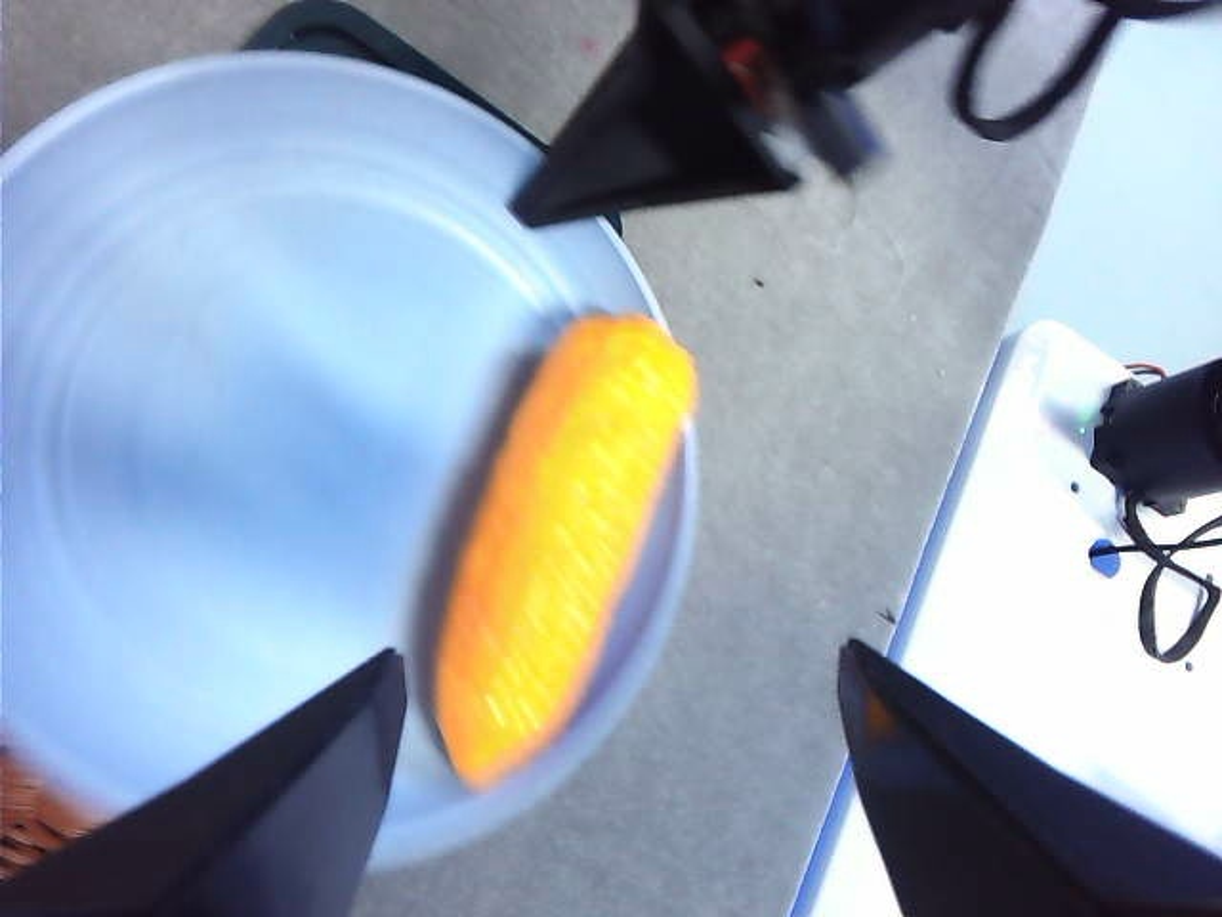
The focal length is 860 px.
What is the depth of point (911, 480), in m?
0.413
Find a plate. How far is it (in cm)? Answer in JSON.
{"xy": [231, 440], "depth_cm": 23.2}
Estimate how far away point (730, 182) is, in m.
0.251
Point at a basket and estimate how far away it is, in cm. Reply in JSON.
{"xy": [23, 828], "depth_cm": 22.4}
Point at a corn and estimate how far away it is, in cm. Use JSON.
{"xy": [564, 537], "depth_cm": 25.3}
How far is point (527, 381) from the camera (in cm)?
29.2
